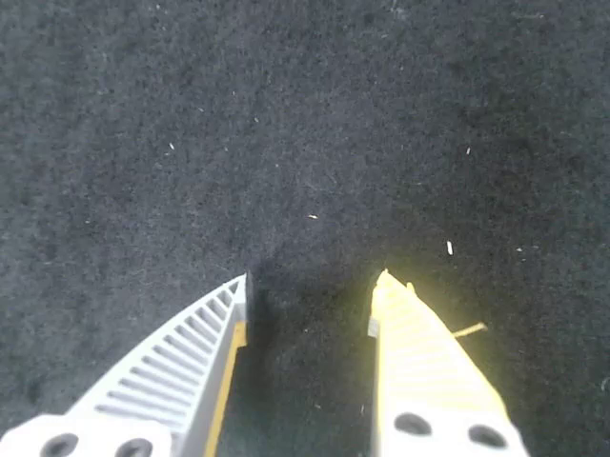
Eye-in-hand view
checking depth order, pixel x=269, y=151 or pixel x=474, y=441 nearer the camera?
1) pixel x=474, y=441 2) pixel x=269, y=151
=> 1
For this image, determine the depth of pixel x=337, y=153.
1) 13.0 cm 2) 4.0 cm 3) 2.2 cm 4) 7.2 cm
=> 1
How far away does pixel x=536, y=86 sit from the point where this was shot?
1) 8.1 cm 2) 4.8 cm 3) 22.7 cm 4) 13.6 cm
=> 4
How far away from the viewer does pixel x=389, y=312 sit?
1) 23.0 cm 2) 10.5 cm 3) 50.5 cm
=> 2
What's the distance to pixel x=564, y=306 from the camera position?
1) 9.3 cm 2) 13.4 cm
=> 2
